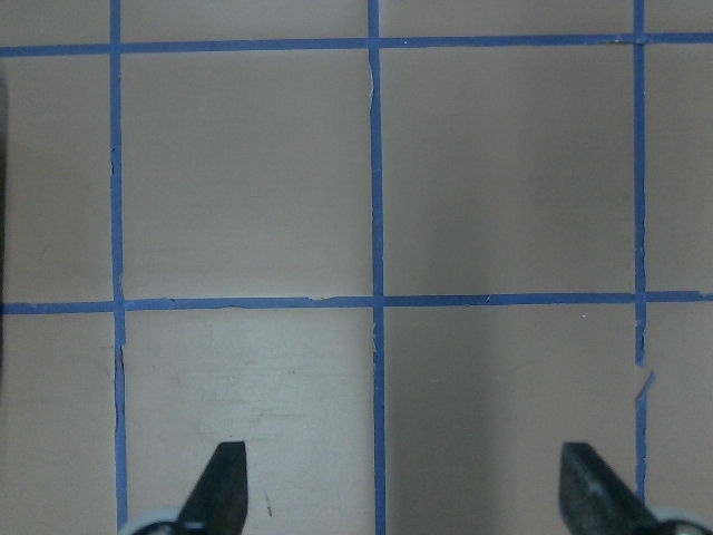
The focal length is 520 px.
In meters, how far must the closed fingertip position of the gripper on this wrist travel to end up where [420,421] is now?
0.328

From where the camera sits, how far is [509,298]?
1.554 feet

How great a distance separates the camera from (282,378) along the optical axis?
476 mm

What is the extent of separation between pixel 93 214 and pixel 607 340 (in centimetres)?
48.7

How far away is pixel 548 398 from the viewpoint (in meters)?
0.474

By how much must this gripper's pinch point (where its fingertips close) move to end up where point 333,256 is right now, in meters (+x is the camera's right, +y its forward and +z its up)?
(-0.036, 0.315, 0.069)

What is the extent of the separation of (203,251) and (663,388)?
0.441 m

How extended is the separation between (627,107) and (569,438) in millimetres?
308

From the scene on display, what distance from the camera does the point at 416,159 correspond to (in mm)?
474

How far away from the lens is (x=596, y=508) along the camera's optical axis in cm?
12.2

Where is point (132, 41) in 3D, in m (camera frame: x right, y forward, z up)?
(-0.209, 0.475, 0.210)

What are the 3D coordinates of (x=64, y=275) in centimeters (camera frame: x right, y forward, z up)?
(-27.3, 47.7, -0.6)

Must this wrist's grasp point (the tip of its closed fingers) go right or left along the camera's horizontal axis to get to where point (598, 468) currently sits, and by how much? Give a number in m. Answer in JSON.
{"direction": "right", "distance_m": 0.047}

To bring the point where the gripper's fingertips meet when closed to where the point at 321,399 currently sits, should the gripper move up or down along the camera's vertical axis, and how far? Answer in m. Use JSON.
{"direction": "down", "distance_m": 0.062}

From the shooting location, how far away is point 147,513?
478 millimetres

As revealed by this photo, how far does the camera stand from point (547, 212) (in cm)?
47.3

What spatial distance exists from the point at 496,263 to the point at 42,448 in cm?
45.3

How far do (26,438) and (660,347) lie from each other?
1.941 ft

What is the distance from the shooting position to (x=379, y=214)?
1.556 feet

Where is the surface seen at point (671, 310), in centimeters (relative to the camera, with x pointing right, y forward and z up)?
(28.6, 47.2, -3.7)

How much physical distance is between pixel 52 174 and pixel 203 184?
5.50 inches

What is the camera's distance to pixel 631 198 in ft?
1.549
